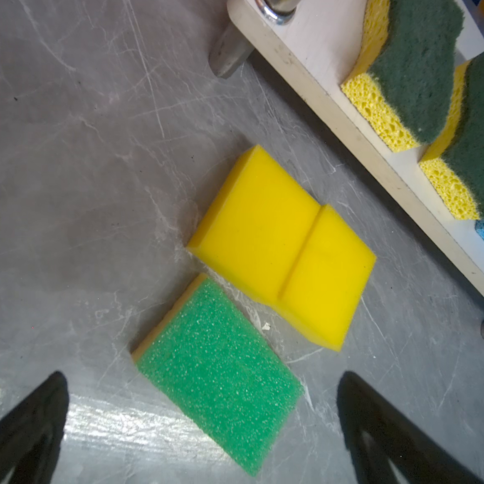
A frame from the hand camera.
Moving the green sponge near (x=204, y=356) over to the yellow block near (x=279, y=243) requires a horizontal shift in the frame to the right.
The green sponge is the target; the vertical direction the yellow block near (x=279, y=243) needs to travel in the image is down.
